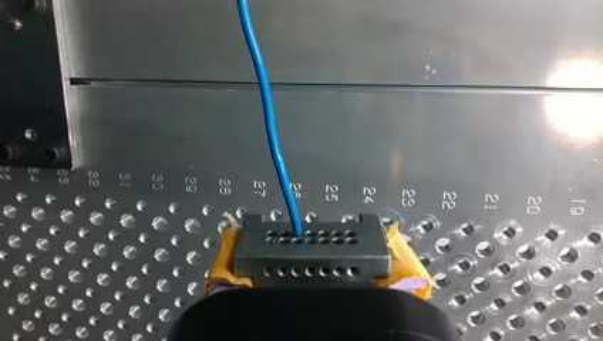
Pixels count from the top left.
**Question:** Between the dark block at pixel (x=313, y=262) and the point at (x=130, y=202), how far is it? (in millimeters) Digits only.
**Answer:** 171

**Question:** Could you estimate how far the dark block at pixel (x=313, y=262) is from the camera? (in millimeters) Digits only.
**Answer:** 115

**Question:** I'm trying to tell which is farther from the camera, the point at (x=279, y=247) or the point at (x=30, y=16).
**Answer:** point at (x=30, y=16)

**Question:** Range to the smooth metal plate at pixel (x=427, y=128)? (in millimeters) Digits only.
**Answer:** 212

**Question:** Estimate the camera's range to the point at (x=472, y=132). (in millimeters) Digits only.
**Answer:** 208

